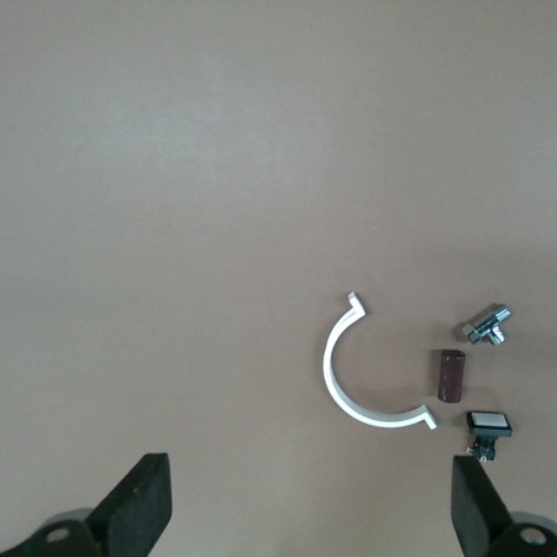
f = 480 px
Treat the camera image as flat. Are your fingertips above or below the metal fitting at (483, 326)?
Below
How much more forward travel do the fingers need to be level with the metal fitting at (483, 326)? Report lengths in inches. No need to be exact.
16 inches
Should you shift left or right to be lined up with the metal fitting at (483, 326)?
Right
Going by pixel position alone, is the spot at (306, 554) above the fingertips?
No
